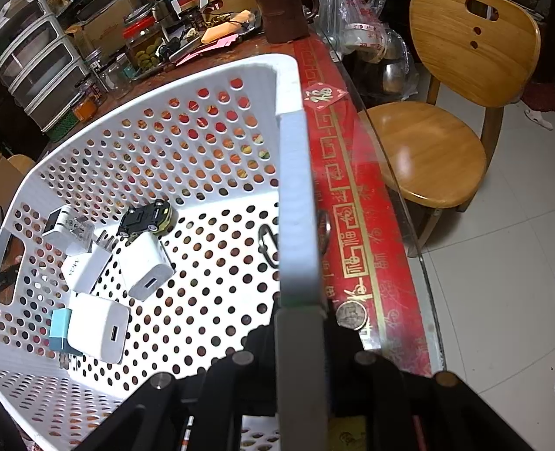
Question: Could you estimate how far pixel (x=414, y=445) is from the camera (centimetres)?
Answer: Somewhere near 3.9 cm.

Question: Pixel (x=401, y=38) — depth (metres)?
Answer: Roughly 0.656 m from the viewpoint.

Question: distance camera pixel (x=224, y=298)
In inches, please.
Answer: 7.5 in or so.

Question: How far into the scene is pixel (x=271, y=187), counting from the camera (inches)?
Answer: Estimated at 8.8 in.

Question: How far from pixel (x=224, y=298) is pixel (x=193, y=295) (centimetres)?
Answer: Looks like 2.8 cm.

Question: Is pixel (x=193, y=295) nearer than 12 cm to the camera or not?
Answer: No

